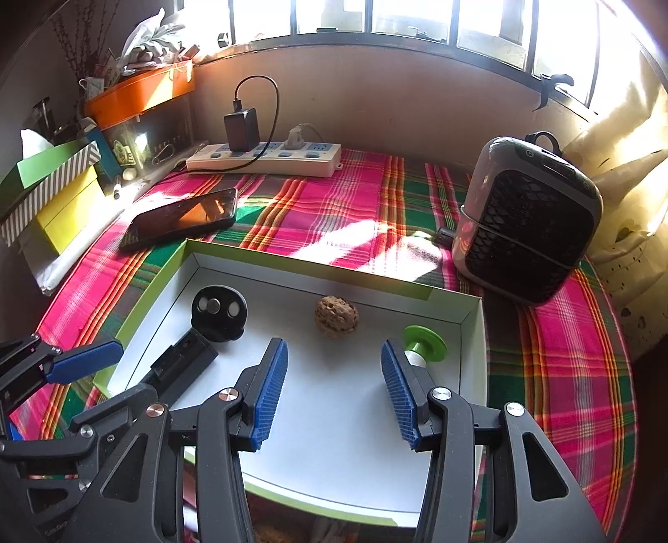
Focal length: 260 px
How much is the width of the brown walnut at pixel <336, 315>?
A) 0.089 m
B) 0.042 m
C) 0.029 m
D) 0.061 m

C

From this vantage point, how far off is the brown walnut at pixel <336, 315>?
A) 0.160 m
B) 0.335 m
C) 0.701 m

A

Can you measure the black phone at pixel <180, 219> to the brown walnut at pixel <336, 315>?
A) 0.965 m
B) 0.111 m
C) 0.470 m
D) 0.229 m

D

